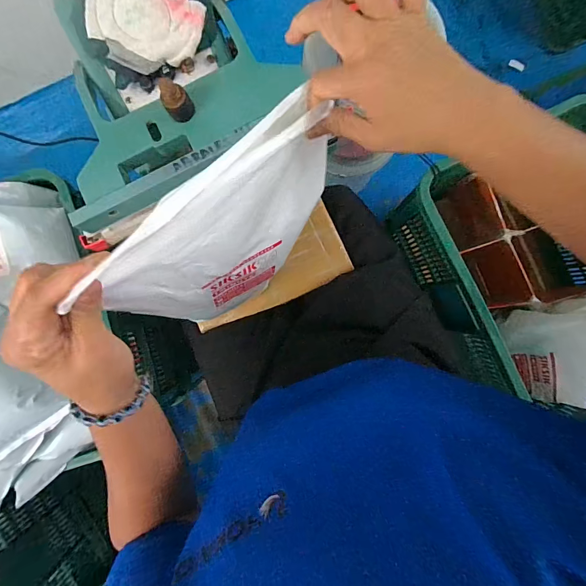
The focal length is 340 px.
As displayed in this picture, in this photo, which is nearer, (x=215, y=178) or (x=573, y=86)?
(x=215, y=178)

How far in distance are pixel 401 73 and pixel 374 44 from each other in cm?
2.6

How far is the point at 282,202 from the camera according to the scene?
1.045ft

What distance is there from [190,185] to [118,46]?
0.321m

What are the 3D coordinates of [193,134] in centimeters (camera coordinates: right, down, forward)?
(-12.0, -19.2, 41.8)

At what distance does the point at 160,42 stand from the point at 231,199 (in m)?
0.294

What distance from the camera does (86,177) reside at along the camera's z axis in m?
0.411

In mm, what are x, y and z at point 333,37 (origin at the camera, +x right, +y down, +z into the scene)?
(28, -176, 238)

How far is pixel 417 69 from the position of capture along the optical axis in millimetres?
231

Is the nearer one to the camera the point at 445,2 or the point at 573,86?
the point at 573,86

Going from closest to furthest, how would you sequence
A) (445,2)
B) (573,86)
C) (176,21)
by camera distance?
(176,21) < (573,86) < (445,2)

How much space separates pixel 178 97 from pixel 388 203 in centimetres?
60.1

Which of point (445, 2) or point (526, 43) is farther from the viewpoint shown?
point (445, 2)

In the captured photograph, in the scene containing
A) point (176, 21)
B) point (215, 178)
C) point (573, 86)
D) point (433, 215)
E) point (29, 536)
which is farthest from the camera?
point (573, 86)

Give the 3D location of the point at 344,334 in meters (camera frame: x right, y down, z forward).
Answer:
(0.076, 0.062, 0.514)

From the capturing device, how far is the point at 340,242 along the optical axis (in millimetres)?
585

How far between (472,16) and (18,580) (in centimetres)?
211.0

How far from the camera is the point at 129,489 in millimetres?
309

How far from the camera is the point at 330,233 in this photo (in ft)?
1.922

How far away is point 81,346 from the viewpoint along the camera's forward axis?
0.217m

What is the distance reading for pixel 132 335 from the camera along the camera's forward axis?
2.228 ft

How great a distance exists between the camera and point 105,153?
41.6 cm

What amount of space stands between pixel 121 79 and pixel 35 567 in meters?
0.947
